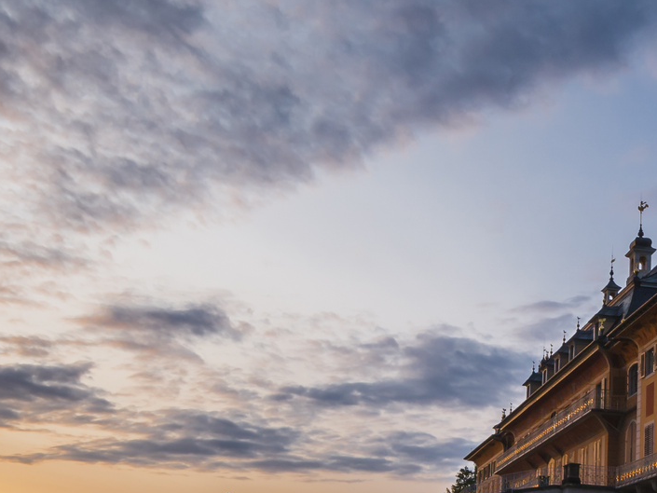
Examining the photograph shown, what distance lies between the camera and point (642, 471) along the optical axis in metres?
36.0

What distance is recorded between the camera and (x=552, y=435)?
5025cm

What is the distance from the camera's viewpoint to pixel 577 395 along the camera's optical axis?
50190mm

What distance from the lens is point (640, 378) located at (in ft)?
131

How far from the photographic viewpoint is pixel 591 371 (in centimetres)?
4758

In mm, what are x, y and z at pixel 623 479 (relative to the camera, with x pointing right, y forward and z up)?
(11308, 37084, -8920)

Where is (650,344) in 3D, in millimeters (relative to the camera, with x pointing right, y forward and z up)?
(12969, 39055, -3938)

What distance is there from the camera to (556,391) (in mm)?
54586

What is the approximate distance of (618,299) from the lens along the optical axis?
5340 cm

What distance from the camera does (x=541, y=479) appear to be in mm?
41220

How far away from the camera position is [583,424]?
46.5 m
